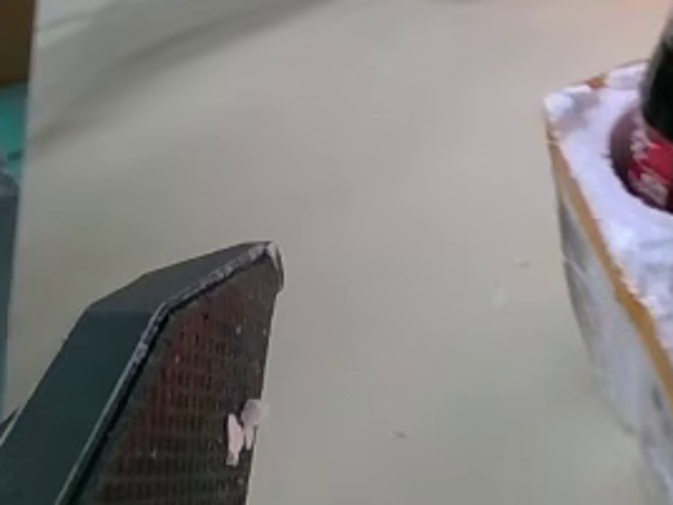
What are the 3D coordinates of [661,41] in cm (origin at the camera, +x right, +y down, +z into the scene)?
(9.8, -6.4, 28.8)

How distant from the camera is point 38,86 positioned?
22.53 inches

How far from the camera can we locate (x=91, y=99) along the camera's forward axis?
556mm

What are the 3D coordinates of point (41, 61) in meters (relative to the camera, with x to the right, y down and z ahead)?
(-0.166, -0.109, 0.588)

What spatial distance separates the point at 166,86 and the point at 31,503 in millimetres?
505

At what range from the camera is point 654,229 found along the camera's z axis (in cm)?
29.0

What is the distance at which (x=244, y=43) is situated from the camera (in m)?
0.568

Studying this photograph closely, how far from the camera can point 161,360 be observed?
0.242 ft

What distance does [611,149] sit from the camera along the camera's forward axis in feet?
1.057

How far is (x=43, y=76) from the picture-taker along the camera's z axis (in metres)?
0.577

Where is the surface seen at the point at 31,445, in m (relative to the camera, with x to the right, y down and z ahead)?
(-0.019, 0.012, 0.068)

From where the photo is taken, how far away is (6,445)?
6.9 centimetres

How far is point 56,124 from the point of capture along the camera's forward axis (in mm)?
546
